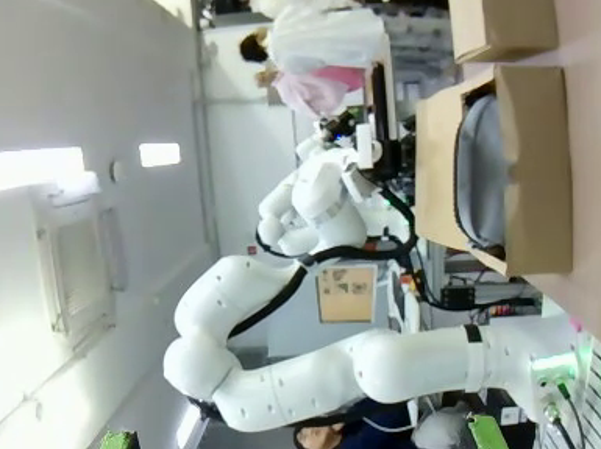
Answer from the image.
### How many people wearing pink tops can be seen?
One

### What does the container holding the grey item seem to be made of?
It seems to be made of brown cardboard.

### Is the box near (539, 240) in front of point (116, 323), as seen from the camera? Yes or no?
yes

### Depth estimate for point (60, 114), please. Use meters. Reply in plain English.
2.96 m or so.

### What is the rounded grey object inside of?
An open cardboard box

